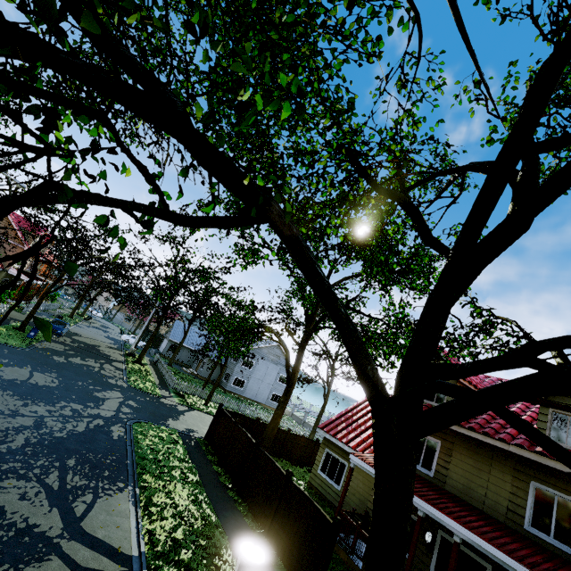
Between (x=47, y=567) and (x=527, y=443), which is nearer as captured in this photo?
(x=47, y=567)

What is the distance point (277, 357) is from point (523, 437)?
37.1 metres

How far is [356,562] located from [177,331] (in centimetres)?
4535

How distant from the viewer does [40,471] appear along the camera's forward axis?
866 cm

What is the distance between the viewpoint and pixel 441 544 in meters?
10.3

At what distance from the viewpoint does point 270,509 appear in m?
10.8

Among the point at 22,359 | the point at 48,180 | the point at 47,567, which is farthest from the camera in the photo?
the point at 22,359

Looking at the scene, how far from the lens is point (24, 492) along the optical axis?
759 cm

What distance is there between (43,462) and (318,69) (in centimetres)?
1335

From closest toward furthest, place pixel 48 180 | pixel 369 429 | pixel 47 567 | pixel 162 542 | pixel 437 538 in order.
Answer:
pixel 48 180, pixel 47 567, pixel 162 542, pixel 437 538, pixel 369 429

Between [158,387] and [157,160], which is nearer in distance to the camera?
[157,160]

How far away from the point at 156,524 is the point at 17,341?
19.9 meters

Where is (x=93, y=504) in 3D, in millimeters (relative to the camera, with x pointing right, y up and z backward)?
(-5587, -6365, -8297)

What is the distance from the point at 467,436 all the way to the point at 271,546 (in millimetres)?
8372

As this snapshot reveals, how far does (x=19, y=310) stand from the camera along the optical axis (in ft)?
104

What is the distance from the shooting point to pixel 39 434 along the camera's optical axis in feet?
34.4

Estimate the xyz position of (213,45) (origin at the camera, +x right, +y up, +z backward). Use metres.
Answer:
(-0.68, 2.27, -2.70)

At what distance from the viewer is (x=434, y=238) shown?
5855 mm

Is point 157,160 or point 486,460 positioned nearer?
point 157,160

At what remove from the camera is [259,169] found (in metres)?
8.45

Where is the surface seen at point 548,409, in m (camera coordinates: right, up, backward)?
(9.02, -4.24, -9.80)

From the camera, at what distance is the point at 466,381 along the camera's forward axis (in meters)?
12.6

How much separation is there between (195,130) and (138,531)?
34.6 feet
